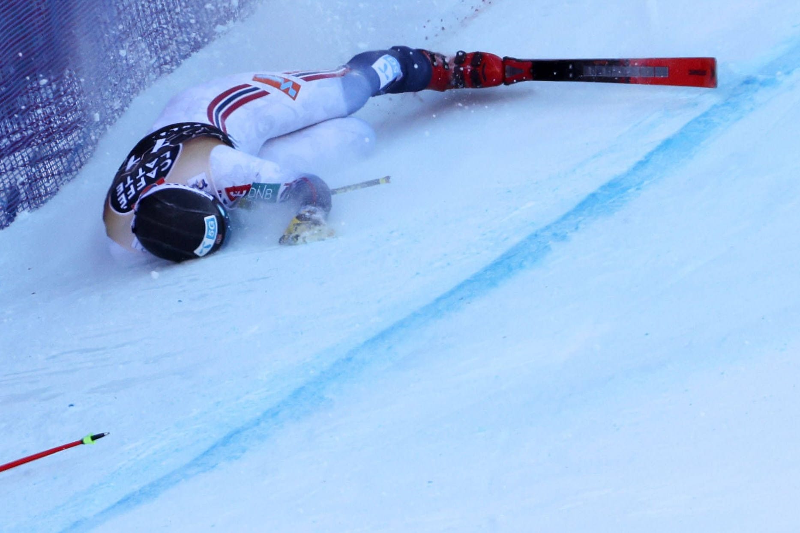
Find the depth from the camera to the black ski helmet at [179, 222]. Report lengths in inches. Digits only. 122.3
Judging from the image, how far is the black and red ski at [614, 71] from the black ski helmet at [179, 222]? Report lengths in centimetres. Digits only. 139.7
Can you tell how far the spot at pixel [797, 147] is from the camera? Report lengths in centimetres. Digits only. 298.6
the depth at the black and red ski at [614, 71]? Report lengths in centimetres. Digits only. 361.8
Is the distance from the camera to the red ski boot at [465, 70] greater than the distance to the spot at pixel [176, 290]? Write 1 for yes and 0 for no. 1
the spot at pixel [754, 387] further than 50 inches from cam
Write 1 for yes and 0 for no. 1
